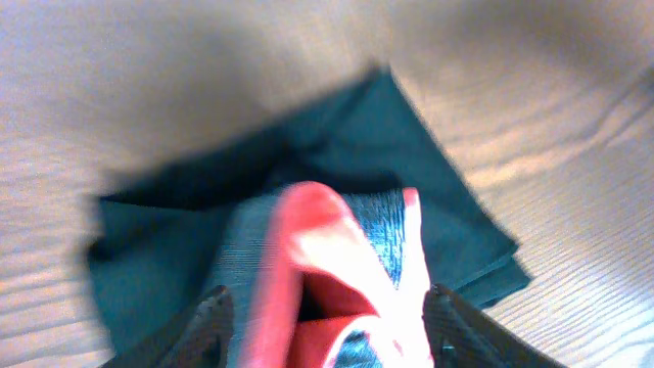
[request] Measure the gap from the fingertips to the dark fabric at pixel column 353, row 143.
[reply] 14.5 centimeters.
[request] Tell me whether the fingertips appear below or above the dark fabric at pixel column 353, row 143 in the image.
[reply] Below.
